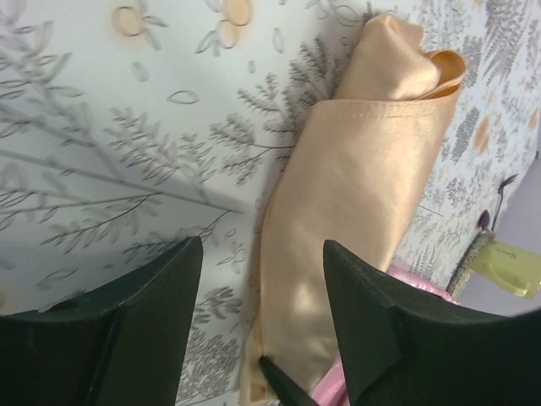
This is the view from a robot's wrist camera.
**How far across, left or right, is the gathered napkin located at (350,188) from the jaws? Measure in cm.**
Right by 4.3 cm

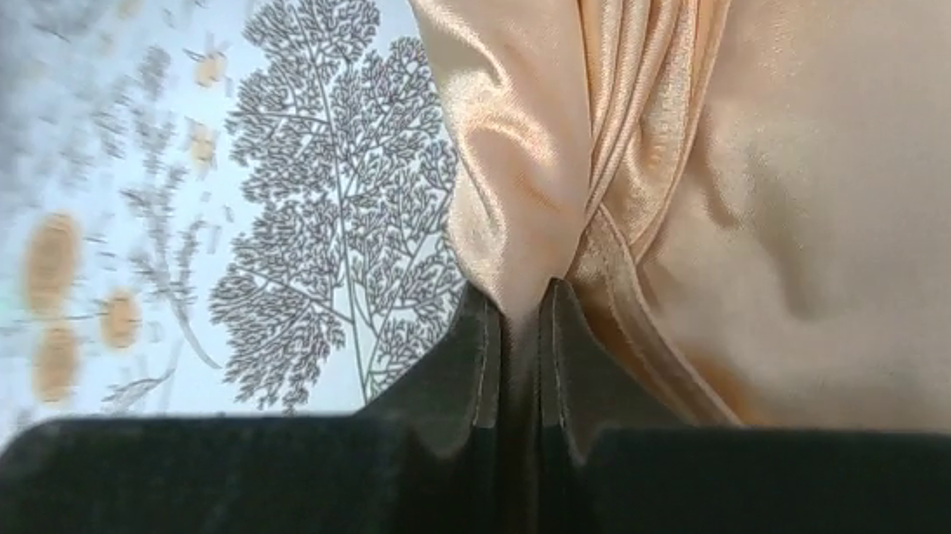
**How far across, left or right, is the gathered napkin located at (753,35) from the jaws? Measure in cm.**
Right by 4.8 cm

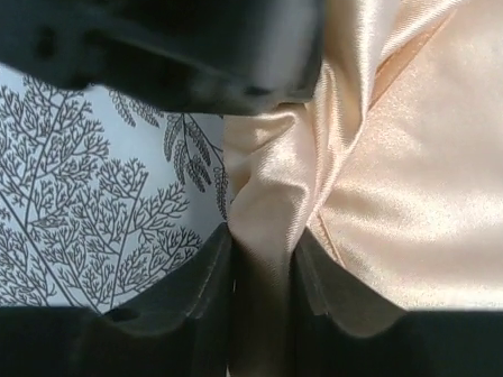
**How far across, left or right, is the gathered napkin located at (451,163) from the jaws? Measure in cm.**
Right by 6.9 cm

